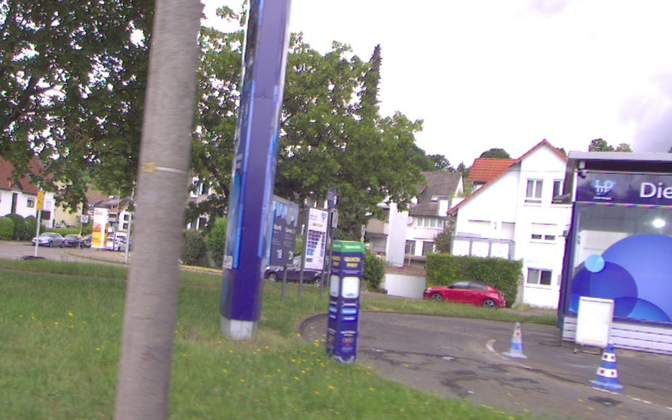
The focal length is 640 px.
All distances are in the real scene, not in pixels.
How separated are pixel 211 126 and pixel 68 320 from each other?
1661 cm

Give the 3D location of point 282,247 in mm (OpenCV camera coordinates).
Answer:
(-1271, 847, 14803)

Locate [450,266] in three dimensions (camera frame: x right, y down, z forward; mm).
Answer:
(6313, 3058, 36730)

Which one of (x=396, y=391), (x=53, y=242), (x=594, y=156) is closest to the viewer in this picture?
(x=396, y=391)

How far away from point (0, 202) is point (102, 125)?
68.7m

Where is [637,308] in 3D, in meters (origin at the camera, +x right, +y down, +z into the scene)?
(6.36, 2.06, 14.38)

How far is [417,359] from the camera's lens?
10.2 m

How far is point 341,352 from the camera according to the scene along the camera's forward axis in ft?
25.2

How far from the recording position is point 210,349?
746cm

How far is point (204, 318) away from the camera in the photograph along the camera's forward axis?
10.9 m

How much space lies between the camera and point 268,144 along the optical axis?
8828 mm

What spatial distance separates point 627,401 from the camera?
8615 millimetres

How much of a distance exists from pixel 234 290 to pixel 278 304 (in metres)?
6.13

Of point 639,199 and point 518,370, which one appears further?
point 639,199

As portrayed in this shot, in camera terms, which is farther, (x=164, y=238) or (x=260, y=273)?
(x=260, y=273)

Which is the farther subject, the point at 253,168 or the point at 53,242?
the point at 53,242

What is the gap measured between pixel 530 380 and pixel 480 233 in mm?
35107

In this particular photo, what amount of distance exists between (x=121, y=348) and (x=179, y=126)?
14.5 feet

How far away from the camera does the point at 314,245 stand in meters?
16.8

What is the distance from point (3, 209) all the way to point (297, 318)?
232 ft

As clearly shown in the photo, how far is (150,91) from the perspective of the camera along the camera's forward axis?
11.0ft

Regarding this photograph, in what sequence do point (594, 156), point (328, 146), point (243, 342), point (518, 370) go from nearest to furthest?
point (243, 342) → point (518, 370) → point (594, 156) → point (328, 146)

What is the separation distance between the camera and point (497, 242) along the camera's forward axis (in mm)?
41023
